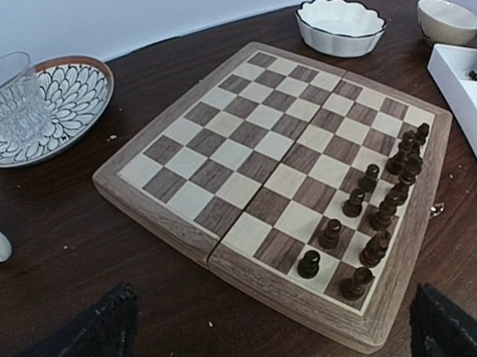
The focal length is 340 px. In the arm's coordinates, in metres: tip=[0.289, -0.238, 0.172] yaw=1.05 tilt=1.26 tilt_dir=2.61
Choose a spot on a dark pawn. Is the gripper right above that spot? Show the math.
Dark pawn: pixel (308, 264)
Going straight down, the gripper lands: below the picture
Gap right in the picture: about 0.026 m
Gap up in the picture: about 0.068 m
Picture right, in the arm's axes = (cos(yaw), sin(yaw)) = (cos(1.05), sin(1.05)) = (0.498, 0.867)
Picture up, in the arm's axes = (-sin(yaw), cos(yaw)) = (-0.867, 0.498)
Move = gap right * picture right + gap up * picture up = 0.026 * (0.498, 0.867) + 0.068 * (-0.867, 0.498) = (-0.046, 0.056) m
Goal = tip + move = (0.289, -0.238) + (-0.046, 0.056) = (0.243, -0.182) m
Distance to move = sqrt((-0.046)^2 + 0.056^2) = 0.072 m
Lined up (within 0.02 m)? 0.072 >= 0.02, so no
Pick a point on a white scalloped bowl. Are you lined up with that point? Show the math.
White scalloped bowl: pixel (339, 36)
Going straight down, the gripper lands: below the picture
Gap right in the picture: about 0.093 m
Gap up in the picture: about 0.387 m
Picture right, in the arm's axes = (cos(yaw), sin(yaw)) = (cos(1.05), sin(1.05)) = (0.498, 0.867)
Picture up, in the arm's axes = (-sin(yaw), cos(yaw)) = (-0.867, 0.498)
Move = gap right * picture right + gap up * picture up = 0.093 * (0.498, 0.867) + 0.387 * (-0.867, 0.498) = (-0.289, 0.273) m
Goal = tip + move = (0.289, -0.238) + (-0.289, 0.273) = (0.000, 0.035) m
Distance to move = sqrt((-0.289)^2 + 0.273^2) = 0.398 m
Lined up (within 0.02 m)? 0.398 >= 0.02, so no
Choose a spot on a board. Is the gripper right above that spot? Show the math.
Board: pixel (239, 173)
Going straight down, the gripper lands: below the picture
Gap right in the picture: about -0.029 m
Gap up in the picture: about 0.162 m
Picture right, in the arm's axes = (cos(yaw), sin(yaw)) = (cos(1.05), sin(1.05)) = (0.498, 0.867)
Picture up, in the arm's axes = (-sin(yaw), cos(yaw)) = (-0.867, 0.498)
Move = gap right * picture right + gap up * picture up = -0.029 * (0.498, 0.867) + 0.162 * (-0.867, 0.498) = (-0.155, 0.056) m
Goal = tip + move = (0.289, -0.238) + (-0.155, 0.056) = (0.134, -0.182) m
Distance to move = sqrt((-0.155)^2 + 0.056^2) = 0.165 m
Lined up (within 0.02 m)? 0.165 >= 0.02, so no
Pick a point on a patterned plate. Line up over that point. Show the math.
Patterned plate: pixel (76, 83)
Going straight down, the gripper lands: below the picture
Gap right in the picture: about -0.270 m
Gap up in the picture: about 0.313 m
Picture right, in the arm's axes = (cos(yaw), sin(yaw)) = (cos(1.05), sin(1.05)) = (0.498, 0.867)
Picture up, in the arm's axes = (-sin(yaw), cos(yaw)) = (-0.867, 0.498)
Move = gap right * picture right + gap up * picture up = -0.270 * (0.498, 0.867) + 0.313 * (-0.867, 0.498) = (-0.406, -0.078) m
Goal = tip + move = (0.289, -0.238) + (-0.406, -0.078) = (-0.117, -0.316) m
Distance to move = sqrt((-0.406)^2 + (-0.078)^2) = 0.413 m
Lined up before moving (within 0.02 m)? 0.413 >= 0.02, so no
